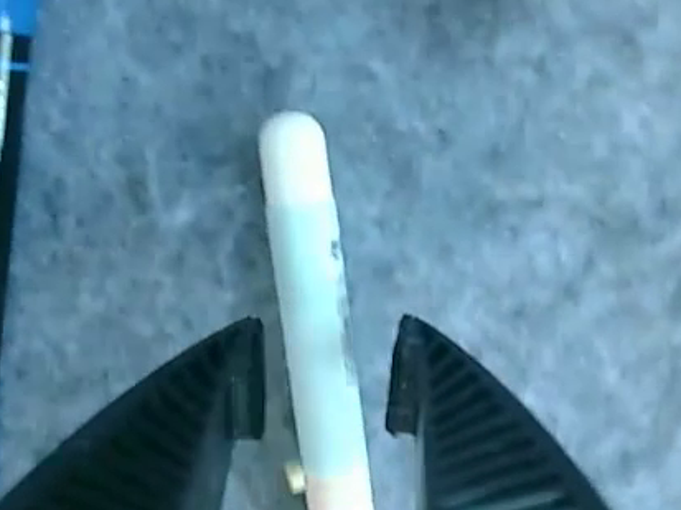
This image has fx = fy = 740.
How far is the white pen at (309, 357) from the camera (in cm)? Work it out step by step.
Real size ≈ 1.1 cm
Edges: (287, 360), (349, 352)
Size in pixels = √((349 - 287)² + (360 - 352)²) = 63 px
Depth = focal length × real size / size in pixels = 740 × 1.1 / 63 = 12.9 cm
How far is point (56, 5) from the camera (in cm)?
12.6
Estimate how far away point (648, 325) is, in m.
0.140
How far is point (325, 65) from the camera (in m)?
0.130
